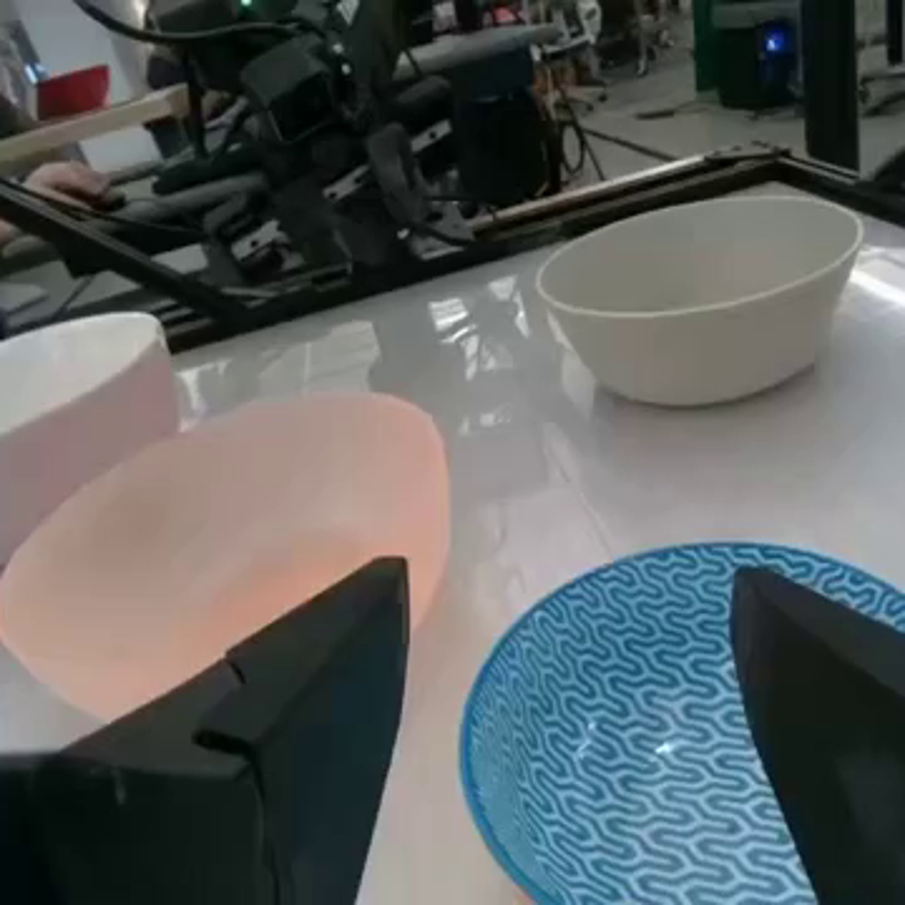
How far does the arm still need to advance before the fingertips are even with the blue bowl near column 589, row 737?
Approximately 0.115 metres
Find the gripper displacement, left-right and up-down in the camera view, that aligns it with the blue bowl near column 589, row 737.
Right 0.019 metres; down 0.119 metres
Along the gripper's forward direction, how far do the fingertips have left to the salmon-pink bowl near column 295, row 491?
Approximately 0.285 metres
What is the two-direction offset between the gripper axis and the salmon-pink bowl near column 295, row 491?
Left 0.112 metres; down 0.107 metres
